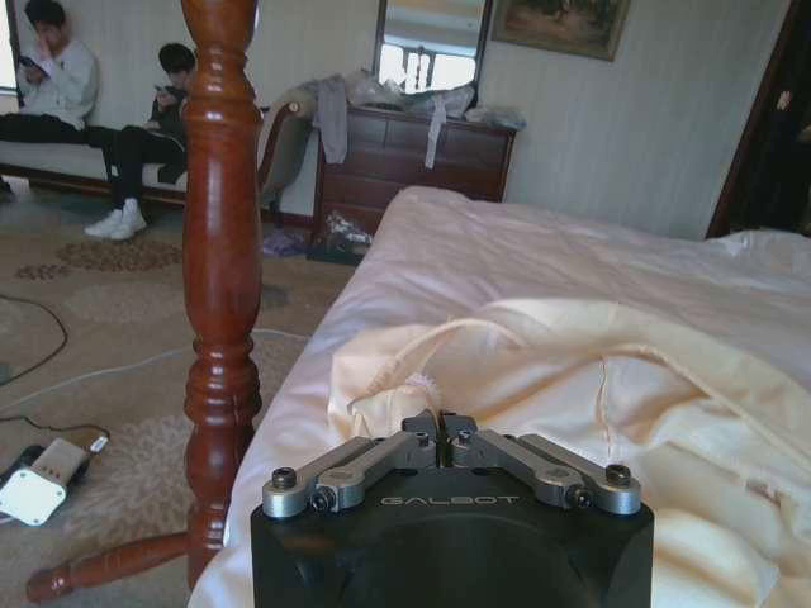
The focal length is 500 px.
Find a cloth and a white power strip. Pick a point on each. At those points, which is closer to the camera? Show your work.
Cloth: pixel (63, 95), depth ≈ 320.5 cm
White power strip: pixel (34, 490), depth ≈ 96.2 cm
Depths: 96.2 < 320.5
Closer: white power strip
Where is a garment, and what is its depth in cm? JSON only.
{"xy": [18, 127], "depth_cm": 295.6}
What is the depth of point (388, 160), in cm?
304.3
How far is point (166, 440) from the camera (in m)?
1.269
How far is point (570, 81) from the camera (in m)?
3.300
